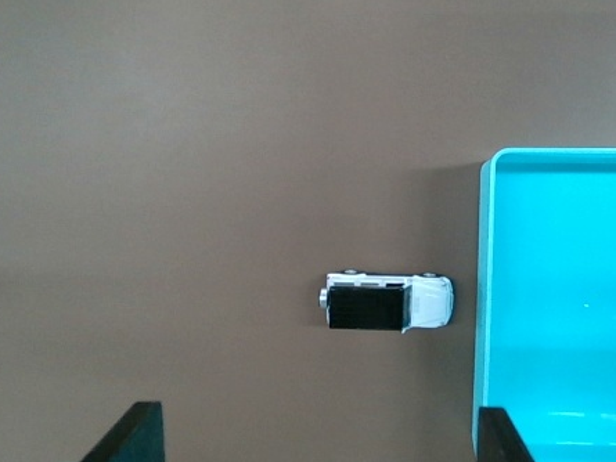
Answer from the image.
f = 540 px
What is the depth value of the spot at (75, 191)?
58.3 centimetres or so.

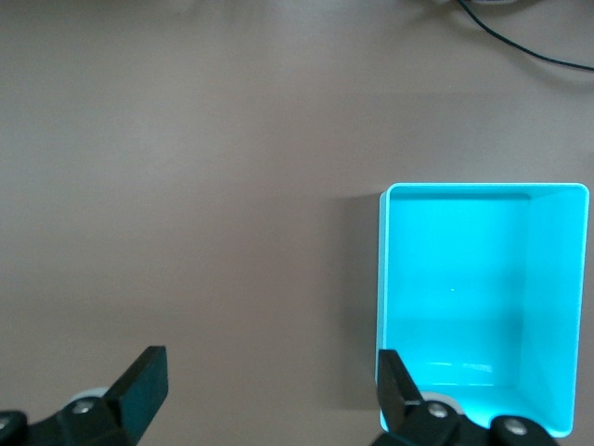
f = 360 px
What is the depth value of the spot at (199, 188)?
54.4 centimetres or so.

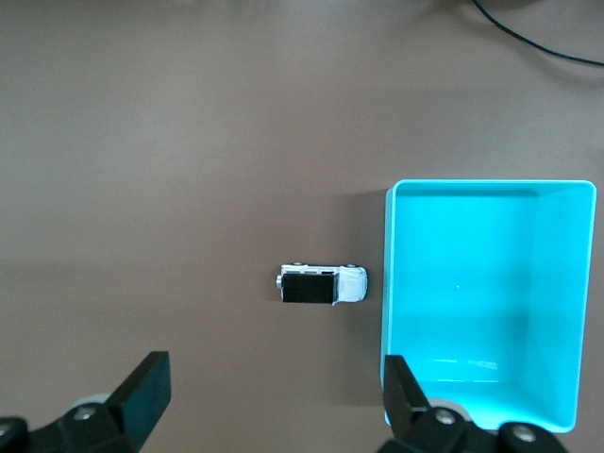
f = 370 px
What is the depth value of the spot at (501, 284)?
54.9 centimetres or so.

